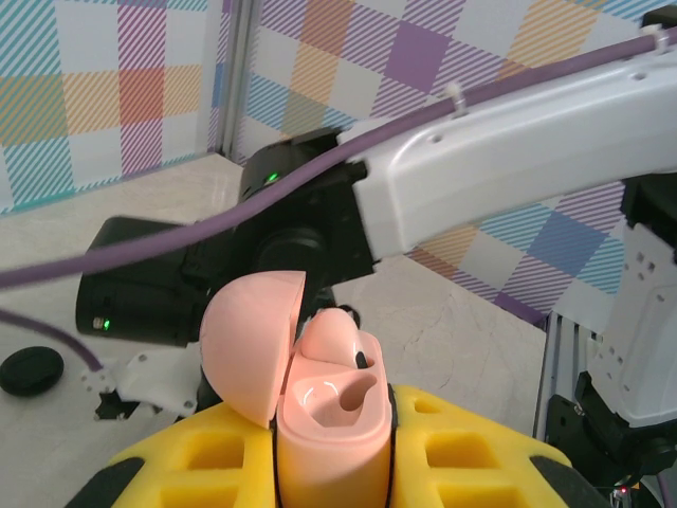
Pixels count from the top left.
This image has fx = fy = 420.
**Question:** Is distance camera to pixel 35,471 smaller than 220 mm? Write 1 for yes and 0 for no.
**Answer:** 0

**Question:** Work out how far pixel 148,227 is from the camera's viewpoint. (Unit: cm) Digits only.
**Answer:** 22.9

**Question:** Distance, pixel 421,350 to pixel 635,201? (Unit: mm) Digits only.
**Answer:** 341

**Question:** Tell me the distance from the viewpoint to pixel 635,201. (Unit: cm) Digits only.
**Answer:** 27.4

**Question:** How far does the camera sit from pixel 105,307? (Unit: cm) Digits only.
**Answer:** 21.6

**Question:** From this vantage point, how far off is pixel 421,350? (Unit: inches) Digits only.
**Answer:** 22.1

